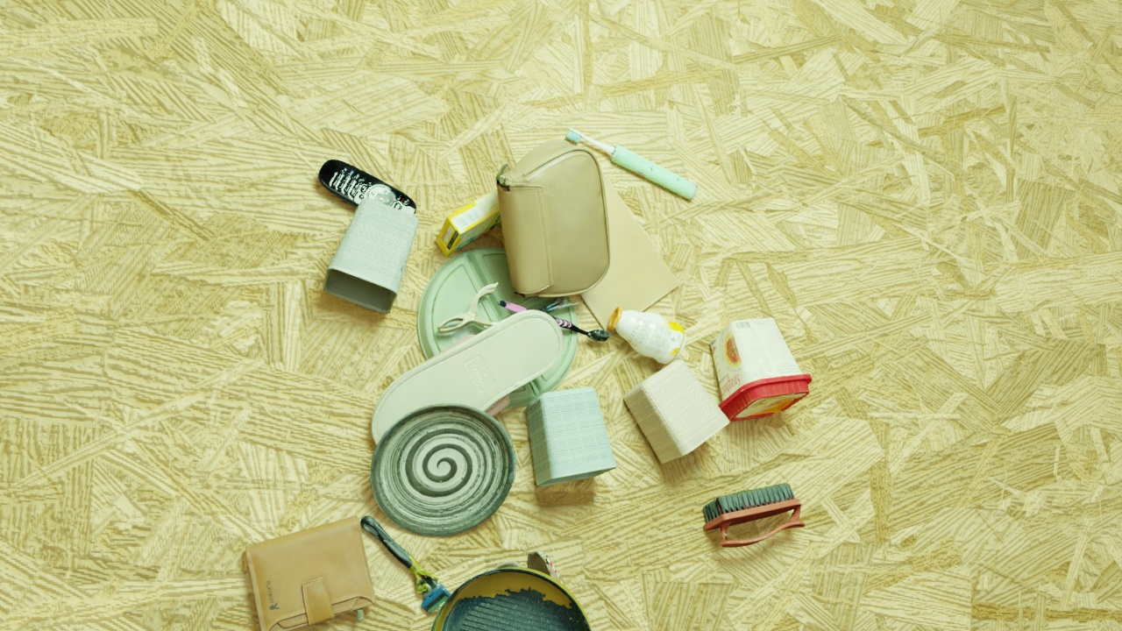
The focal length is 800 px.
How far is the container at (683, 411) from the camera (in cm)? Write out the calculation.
Edges: (647, 377), (696, 448)
Real size across the view ≈ 11.9 cm
Size in the image = √((696 − 647)² + (448 − 377)²) = 86 px
Depth = focal length × real size ÷ size in the image = 800 × 11.9 ÷ 86 = 110.7 cm
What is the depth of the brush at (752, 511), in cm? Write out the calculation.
Edges: (703, 528), (800, 505)
Real size across the view ≈ 14.0 cm
Size in the image = √((800 − 703)² + (528 − 505)²) = 100 px
Depth = focal length × real size ÷ size in the image = 800 × 14.0 ÷ 100 = 112.0 cm
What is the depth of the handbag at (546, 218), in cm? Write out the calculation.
Edges: (554, 140), (554, 296)
Real size across the view ≈ 20.7 cm
Size in the image = 296 − 140 = 156 px
Depth = focal length × real size ÷ size in the image = 800 × 20.7 ÷ 156 = 106.2 cm
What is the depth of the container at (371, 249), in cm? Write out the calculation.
Edges: (389, 205), (353, 303)
Real size across the view ≈ 13.4 cm
Size in the image = √((389 − 353)² + (303 − 205)²) = 104 px
Depth = focal length × real size ÷ size in the image = 800 × 13.4 ÷ 104 = 103.1 cm
